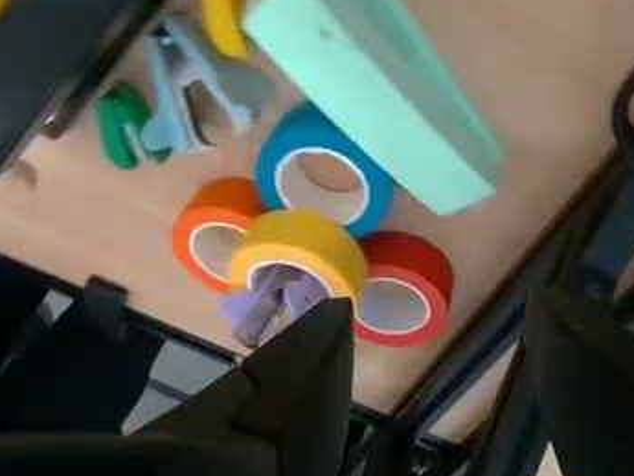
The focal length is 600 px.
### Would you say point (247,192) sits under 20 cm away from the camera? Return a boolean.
False

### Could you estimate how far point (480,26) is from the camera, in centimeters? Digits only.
21.6

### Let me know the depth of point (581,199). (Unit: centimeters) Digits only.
25.0

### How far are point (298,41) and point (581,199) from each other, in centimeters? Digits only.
14.4

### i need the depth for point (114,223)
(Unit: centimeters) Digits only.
35.3

